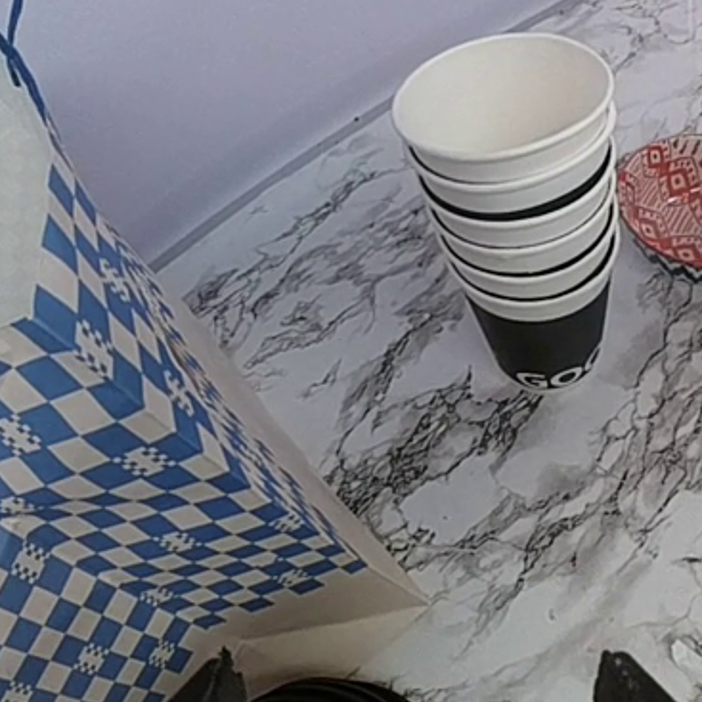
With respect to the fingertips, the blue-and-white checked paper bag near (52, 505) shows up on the left side of the frame.
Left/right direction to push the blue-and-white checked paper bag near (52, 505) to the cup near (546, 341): right.
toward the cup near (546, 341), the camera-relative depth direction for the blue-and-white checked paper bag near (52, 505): farther
